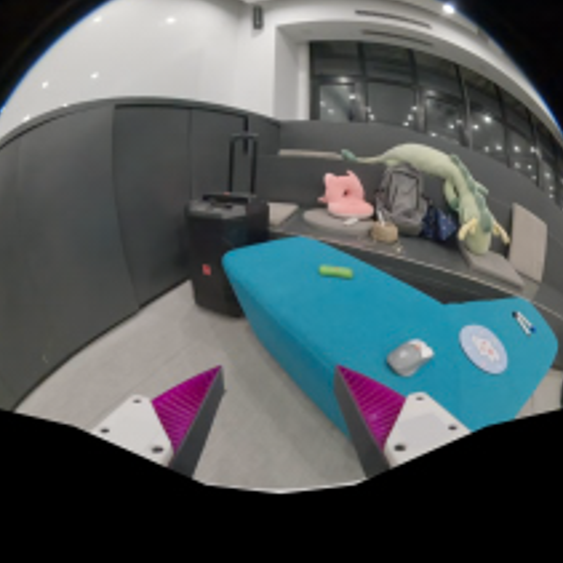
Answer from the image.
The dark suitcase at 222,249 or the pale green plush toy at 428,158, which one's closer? dark suitcase
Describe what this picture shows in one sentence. A two-jawed gripper faces a bright blue surface holding a few small objects, with a grey bench of plush toys and bags behind it and a black wheeled case-like box beside it.
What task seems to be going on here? Approaching a table to handle small objects
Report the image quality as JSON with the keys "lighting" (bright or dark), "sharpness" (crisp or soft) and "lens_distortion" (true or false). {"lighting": "bright", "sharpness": "soft", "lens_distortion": true}
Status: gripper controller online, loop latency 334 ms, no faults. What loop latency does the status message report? 334 ms
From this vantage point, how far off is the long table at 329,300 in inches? 25.4
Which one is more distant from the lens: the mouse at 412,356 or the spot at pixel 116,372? spot at pixel 116,372
